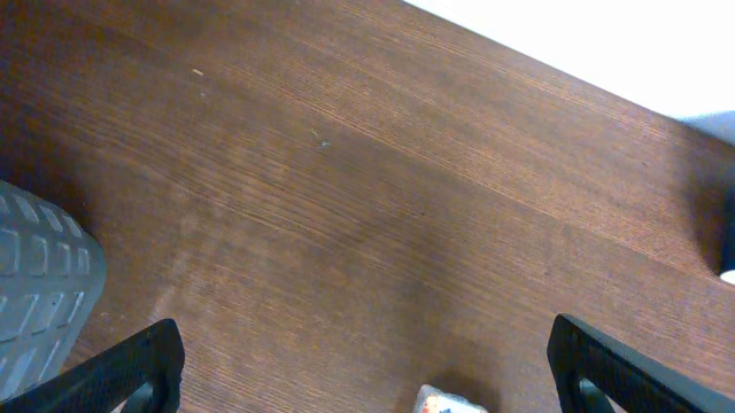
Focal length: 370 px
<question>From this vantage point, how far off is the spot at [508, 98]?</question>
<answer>14.0 inches</answer>
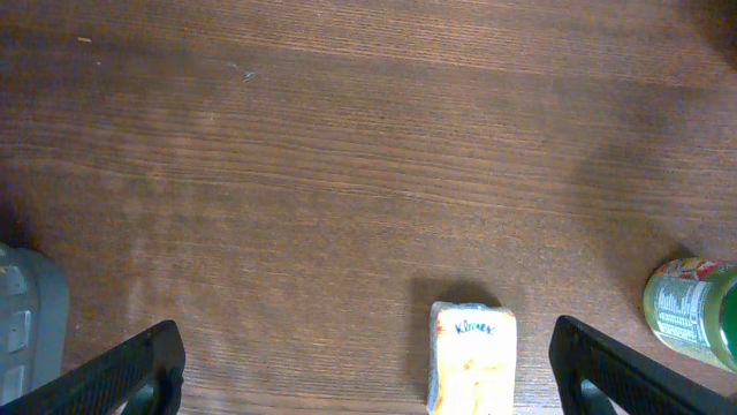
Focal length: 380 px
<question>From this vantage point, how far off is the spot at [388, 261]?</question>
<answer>10.5 inches</answer>
